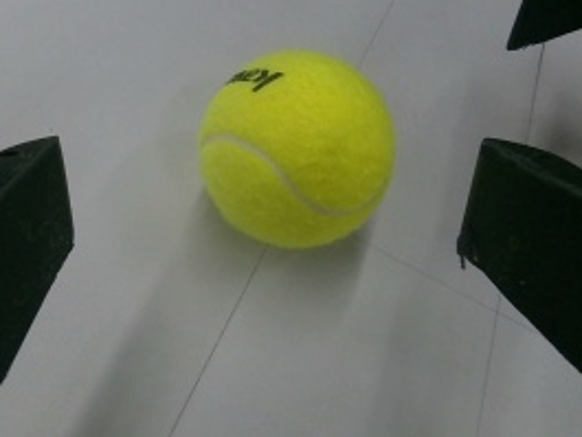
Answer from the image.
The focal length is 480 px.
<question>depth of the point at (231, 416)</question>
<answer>15.0 centimeters</answer>
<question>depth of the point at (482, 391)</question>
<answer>18.0 centimeters</answer>
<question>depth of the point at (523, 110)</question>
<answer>27.1 centimeters</answer>
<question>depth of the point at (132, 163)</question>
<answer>18.4 centimeters</answer>
